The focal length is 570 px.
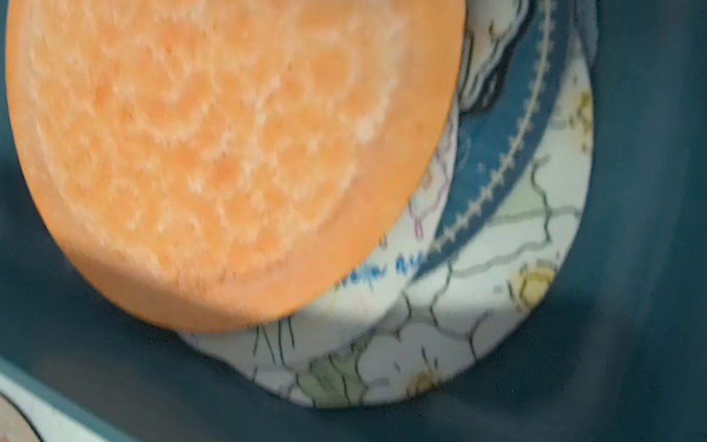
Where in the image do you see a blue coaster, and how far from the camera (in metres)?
(510, 50), 0.188 metres

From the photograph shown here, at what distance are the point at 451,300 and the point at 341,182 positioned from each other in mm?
52

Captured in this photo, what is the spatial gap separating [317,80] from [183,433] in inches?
4.74

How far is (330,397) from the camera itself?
0.215m

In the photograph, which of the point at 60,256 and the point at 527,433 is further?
the point at 60,256

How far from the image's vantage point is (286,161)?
197mm

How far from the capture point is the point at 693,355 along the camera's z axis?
0.149 m

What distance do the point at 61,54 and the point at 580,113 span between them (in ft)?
0.666

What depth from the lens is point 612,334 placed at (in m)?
0.194

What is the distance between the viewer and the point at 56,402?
19.4 centimetres

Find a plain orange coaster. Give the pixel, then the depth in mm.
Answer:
[229, 6], 196 mm

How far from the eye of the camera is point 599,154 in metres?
0.192

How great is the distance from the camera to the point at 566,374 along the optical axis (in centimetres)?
20.1

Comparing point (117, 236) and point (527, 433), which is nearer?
point (527, 433)

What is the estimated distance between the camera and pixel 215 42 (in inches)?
7.90

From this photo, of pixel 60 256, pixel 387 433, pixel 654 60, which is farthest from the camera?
pixel 60 256

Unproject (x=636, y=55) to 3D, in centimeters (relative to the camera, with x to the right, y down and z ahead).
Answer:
(7.7, -4.5, 18.6)

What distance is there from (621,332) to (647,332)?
11 millimetres

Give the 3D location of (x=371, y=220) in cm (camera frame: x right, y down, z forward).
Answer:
(0.4, -0.1, 19.4)
